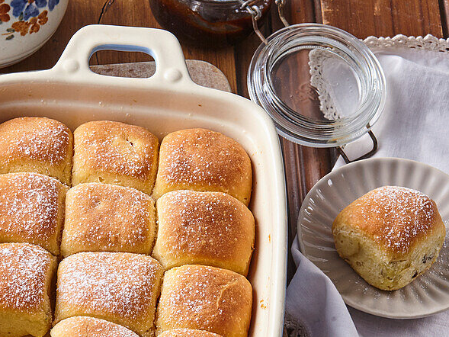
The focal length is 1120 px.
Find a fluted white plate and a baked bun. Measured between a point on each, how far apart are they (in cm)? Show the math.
Fluted white plate: pixel (448, 264), depth ~ 77.1 cm
Baked bun: pixel (389, 235), depth ~ 72.7 cm
Offset in the image plane ~ 5.3 cm
Depth offset = 77.1 - 72.7 = 4.4 cm
Total distance = sqrt(offset in the image plane**2 + depth offset**2) = sqrt(5.3**2 + 4.4**2) = 6.9 cm
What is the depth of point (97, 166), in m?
0.745
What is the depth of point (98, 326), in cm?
69.3
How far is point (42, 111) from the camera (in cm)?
76.3
